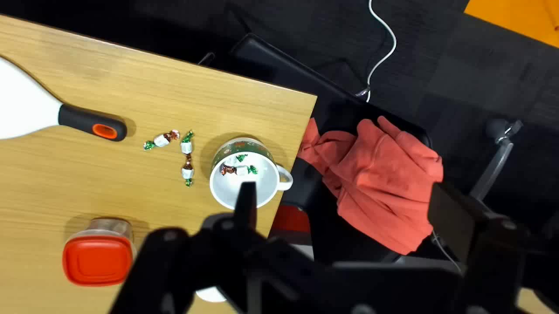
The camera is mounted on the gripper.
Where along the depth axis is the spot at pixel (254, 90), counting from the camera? 565 millimeters
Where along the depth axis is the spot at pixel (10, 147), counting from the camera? 541 millimeters
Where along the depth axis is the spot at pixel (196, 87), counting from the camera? 546 millimeters
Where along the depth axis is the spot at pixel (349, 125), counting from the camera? 919 millimeters
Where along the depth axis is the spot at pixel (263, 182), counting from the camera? 604 millimeters
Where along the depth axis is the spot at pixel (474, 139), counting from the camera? 1624 millimeters
